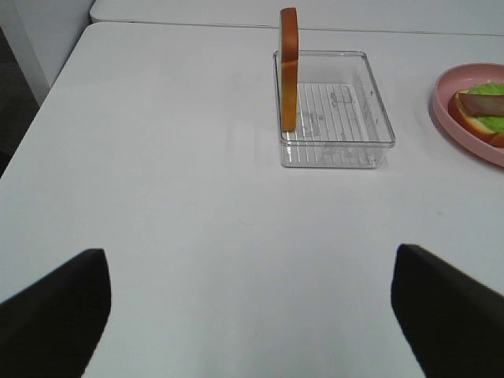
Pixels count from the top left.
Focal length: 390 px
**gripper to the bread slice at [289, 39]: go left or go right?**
Right.

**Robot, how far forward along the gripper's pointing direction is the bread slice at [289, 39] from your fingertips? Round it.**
Around 36 centimeters.

